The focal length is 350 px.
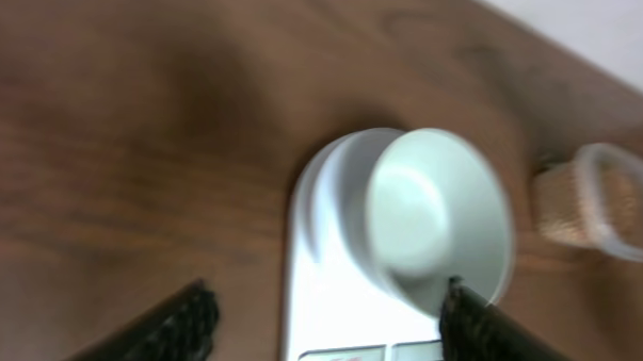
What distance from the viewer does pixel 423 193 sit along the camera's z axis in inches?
10.50

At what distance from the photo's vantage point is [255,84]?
269 mm

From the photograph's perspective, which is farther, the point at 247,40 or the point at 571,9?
the point at 571,9

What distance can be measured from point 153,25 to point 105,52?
3.9 cm

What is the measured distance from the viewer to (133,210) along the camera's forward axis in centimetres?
21.0

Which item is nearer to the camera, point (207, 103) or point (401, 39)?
point (207, 103)

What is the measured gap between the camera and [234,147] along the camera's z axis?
0.815 ft

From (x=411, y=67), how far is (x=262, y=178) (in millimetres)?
207

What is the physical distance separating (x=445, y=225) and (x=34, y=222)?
10.33 inches

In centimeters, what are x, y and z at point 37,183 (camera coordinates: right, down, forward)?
(-15.6, 0.2, 19.2)

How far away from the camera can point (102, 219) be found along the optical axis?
0.663 ft

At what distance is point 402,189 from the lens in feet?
0.841

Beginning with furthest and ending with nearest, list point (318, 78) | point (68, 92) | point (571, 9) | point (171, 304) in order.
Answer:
1. point (571, 9)
2. point (318, 78)
3. point (68, 92)
4. point (171, 304)

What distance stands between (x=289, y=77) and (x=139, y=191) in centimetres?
14.4

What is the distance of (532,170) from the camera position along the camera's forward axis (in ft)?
1.366

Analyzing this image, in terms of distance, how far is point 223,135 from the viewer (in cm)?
24.7

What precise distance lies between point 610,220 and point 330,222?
1.161ft

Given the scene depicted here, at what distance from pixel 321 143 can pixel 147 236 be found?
14.3cm

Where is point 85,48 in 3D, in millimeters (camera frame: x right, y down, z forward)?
(-148, -83, 220)

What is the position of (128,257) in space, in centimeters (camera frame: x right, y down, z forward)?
(-11.2, 4.5, 20.3)

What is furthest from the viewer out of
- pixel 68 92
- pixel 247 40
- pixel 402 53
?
pixel 402 53

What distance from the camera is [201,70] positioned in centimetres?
25.1

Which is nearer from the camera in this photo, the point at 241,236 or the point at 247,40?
the point at 241,236
